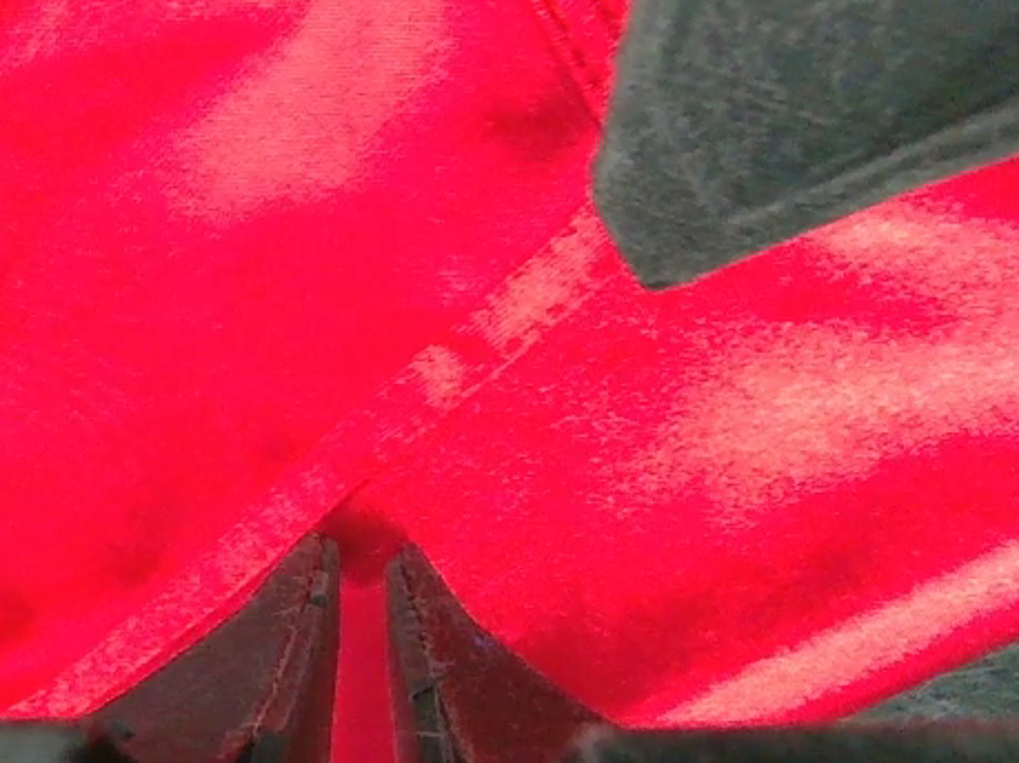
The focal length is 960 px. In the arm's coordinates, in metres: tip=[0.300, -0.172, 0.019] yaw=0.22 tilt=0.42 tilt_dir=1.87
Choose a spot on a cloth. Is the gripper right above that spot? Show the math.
Cloth: pixel (34, 256)
Spot straight below the gripper: (358, 547)
Gap right in the picture ≈ -0.044 m
Gap up in the picture ≈ 0.047 m
Picture right, in the arm's axes = (cos(yaw), sin(yaw)) = (cos(0.22), sin(0.22)) = (0.976, 0.218)
Picture up, in the arm's axes = (-sin(yaw), cos(yaw)) = (-0.218, 0.976)
Move = gap right × picture right + gap up × picture up = -0.044 × (0.976, 0.218) + 0.047 × (-0.218, 0.976) = (-0.053, 0.036) m
Target = tip + move = (0.300, -0.172) + (-0.053, 0.036) = (0.247, -0.136) m
Distance to move = √((-0.053)² + 0.036²) = 0.064 m
Lined up (within 0.02 m)? 0.064 ≥ 0.02, so no
